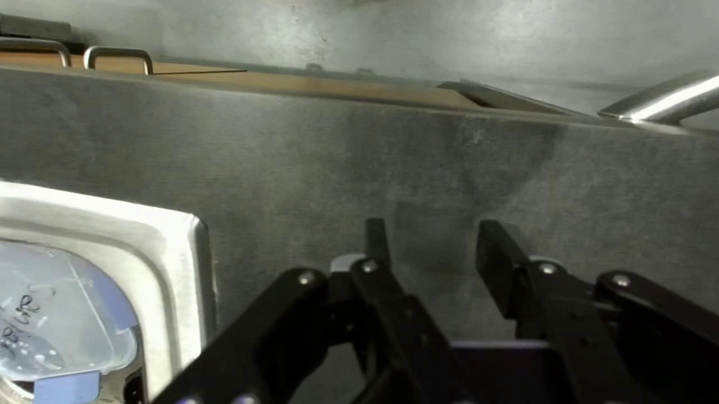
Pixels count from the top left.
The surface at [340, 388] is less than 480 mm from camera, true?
Yes
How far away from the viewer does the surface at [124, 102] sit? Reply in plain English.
I'd say 189 mm.
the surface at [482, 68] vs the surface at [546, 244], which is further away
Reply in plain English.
The surface at [482, 68].
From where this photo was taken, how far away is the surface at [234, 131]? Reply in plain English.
It's about 186 mm away.
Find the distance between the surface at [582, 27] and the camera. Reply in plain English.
Roughly 875 mm from the viewpoint.
